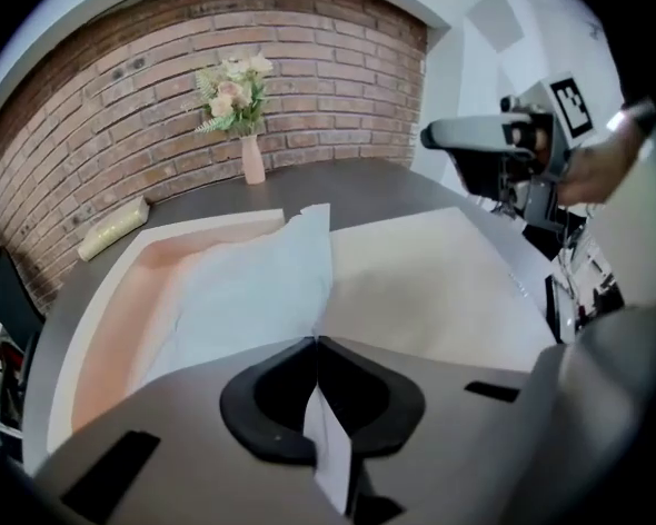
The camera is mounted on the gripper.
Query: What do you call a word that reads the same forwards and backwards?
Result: A palindrome
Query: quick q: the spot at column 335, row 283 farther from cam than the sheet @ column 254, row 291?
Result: Yes.
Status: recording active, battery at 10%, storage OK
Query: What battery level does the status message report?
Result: The battery level is reported as 10%.
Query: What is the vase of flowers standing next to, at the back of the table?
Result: The brick wall
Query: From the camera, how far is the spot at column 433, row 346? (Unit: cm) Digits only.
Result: 14.6
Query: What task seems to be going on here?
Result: Someone seems to be using handheld grippers to handle thin white paper in a shallow open box.
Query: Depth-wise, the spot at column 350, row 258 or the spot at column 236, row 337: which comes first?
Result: spot at column 236, row 337
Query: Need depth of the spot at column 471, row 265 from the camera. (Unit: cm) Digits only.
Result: 19.1
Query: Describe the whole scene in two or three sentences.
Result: A dark gripper reaches over a grey table, pinching thin white paper above a shallow, pale open container with a peach-coloured interior. A vase of flowers and a pale rolled item sit on the table in front of a brick wall. On the right, a hand holds another device with a black-and-white square marker.
